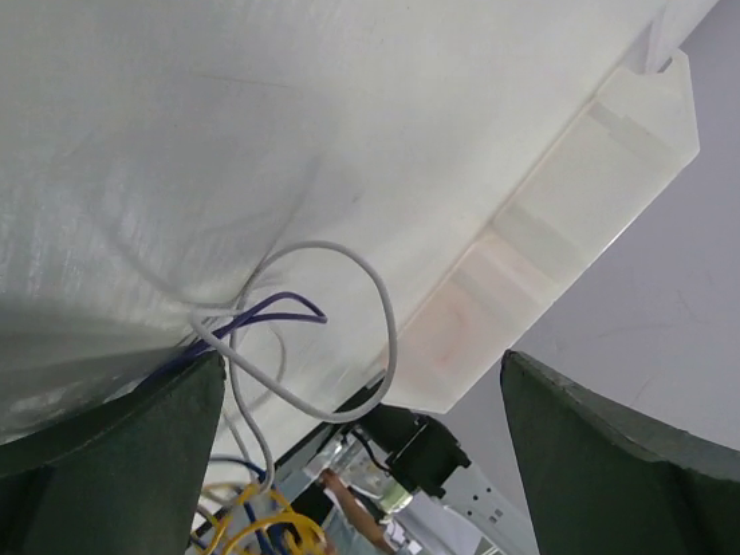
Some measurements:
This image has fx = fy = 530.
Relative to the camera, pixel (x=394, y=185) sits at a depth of 16.5 cm.
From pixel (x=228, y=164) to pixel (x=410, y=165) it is 8.5 cm.
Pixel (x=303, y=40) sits 8.1 cm from the camera.
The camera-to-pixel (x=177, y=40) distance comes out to 6.2 cm.
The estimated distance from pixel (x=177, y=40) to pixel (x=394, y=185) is 10.7 cm.
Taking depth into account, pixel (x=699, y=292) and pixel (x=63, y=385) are 85.9 cm apart.
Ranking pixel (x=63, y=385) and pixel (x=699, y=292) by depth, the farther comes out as pixel (x=699, y=292).
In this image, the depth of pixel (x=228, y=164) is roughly 8.8 cm.
